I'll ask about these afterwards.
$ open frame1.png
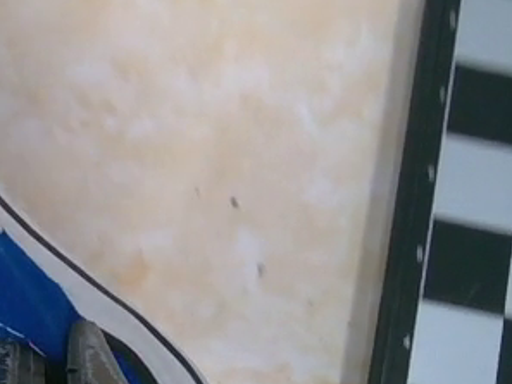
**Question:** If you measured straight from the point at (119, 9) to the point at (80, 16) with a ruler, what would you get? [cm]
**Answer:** about 1.9 centimeters

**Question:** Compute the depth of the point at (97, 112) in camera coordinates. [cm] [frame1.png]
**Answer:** about 33.4 centimeters

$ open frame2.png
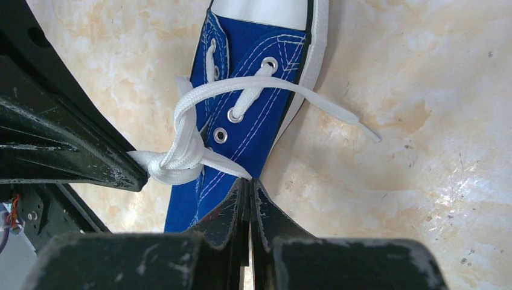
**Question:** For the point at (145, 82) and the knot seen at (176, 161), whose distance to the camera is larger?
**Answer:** the point at (145, 82)

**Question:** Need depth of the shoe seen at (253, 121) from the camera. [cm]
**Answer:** about 15.4 centimeters

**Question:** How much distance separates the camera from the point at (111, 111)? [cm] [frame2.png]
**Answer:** about 29.0 centimeters

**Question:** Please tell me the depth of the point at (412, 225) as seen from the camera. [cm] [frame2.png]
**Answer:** about 16.2 centimeters

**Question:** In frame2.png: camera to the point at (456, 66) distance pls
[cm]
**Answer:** about 14.2 centimeters

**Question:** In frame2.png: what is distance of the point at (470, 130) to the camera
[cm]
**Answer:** about 14.2 centimeters

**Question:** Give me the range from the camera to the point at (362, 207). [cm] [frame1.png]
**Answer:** about 35.6 centimeters

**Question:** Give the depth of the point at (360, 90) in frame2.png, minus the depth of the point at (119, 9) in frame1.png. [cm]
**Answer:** -17.9 centimeters

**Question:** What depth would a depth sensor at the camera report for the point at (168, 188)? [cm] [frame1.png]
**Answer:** about 33.5 centimeters

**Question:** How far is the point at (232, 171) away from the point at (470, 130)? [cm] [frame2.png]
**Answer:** about 13.4 centimeters

